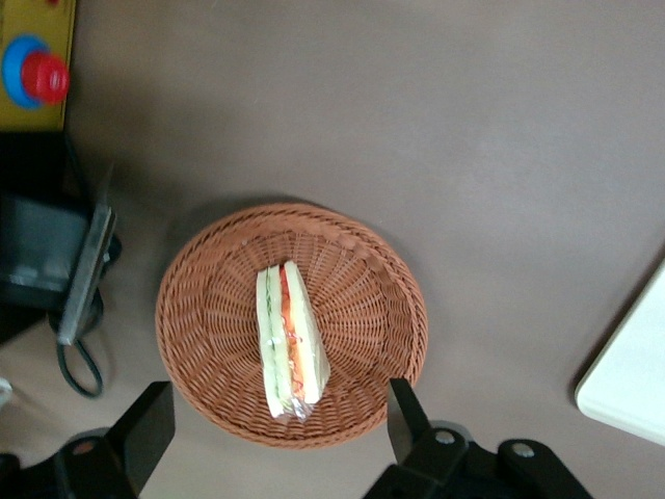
**Question:** how far and which way, in camera directions (left/right, up/down, forward/back), is the basket weave at [368, 306] from the sandwich at [296, 368]?
**Answer:** right 7.4 cm, up 4.8 cm, forward 8.4 cm

**Question:** width of the sandwich more than 14 cm?
**Answer:** no

